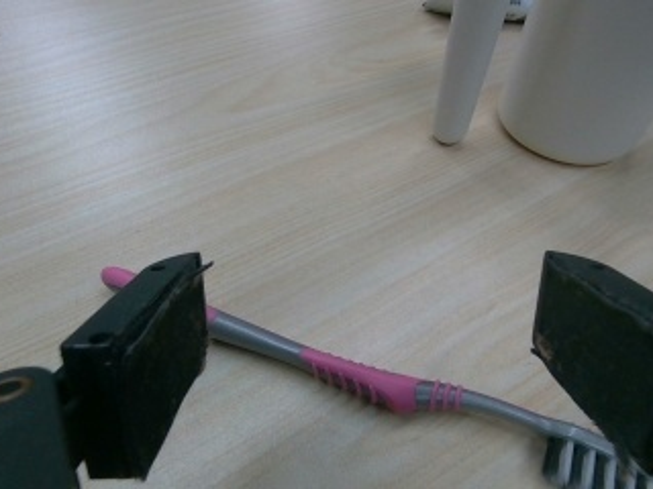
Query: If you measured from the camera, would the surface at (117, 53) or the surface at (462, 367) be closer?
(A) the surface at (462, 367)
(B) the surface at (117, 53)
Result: (A) the surface at (462, 367)
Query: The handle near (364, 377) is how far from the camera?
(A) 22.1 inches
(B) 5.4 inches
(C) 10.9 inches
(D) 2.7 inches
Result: (B) 5.4 inches
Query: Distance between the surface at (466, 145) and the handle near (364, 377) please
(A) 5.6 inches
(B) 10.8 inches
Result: (A) 5.6 inches
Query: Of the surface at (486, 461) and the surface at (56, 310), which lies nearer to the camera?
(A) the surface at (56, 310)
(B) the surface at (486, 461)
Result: (B) the surface at (486, 461)
